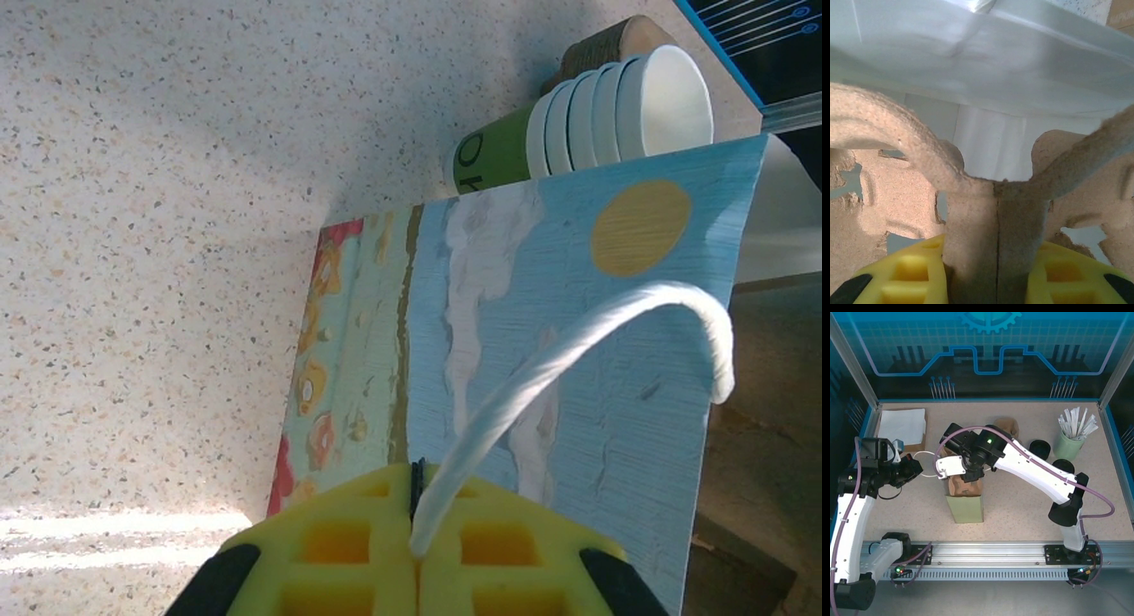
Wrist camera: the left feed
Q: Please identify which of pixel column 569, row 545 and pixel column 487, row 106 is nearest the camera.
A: pixel column 569, row 545
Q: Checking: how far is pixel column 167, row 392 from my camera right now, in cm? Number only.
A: 28.8
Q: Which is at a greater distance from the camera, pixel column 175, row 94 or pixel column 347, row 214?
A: pixel column 347, row 214
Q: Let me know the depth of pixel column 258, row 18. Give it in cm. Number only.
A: 31.1
